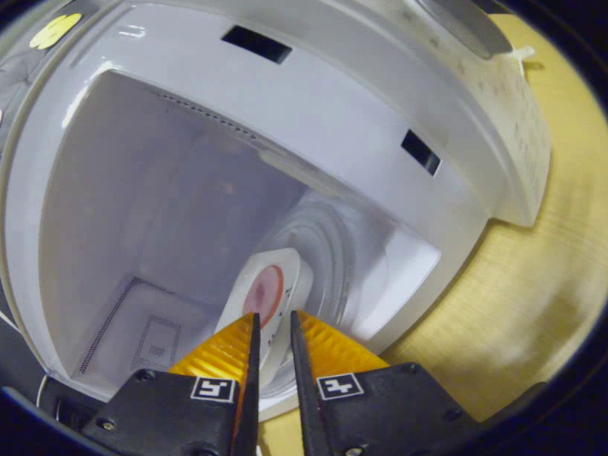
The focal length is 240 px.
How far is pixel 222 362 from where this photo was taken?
2.87 inches

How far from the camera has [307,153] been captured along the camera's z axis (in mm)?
73

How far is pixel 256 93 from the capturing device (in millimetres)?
60

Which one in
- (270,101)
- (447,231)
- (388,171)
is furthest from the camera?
(447,231)

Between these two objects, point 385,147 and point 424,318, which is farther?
point 424,318

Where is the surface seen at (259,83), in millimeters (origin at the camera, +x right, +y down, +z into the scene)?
(-12, -49, 58)

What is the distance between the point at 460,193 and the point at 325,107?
80mm

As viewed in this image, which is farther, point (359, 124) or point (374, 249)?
point (374, 249)

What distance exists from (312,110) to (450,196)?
77 mm

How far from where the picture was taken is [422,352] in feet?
0.41

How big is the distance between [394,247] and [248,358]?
105 millimetres

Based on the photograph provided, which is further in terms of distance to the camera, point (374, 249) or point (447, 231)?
point (374, 249)

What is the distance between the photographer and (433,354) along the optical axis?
11.7cm

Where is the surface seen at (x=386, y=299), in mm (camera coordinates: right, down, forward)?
(50, 47, 129)

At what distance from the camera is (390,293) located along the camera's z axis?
5.06 inches

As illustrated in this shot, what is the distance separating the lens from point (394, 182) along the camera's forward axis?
0.279 feet

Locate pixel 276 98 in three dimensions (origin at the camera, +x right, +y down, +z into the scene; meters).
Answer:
(-0.007, -0.044, 0.062)

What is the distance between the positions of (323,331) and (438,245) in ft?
0.25

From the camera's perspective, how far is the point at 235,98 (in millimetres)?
59

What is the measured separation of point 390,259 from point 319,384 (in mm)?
95

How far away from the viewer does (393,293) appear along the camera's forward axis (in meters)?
0.13

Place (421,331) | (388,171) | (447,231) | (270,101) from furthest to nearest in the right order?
1. (421,331)
2. (447,231)
3. (388,171)
4. (270,101)

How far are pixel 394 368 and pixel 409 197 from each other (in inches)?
2.94
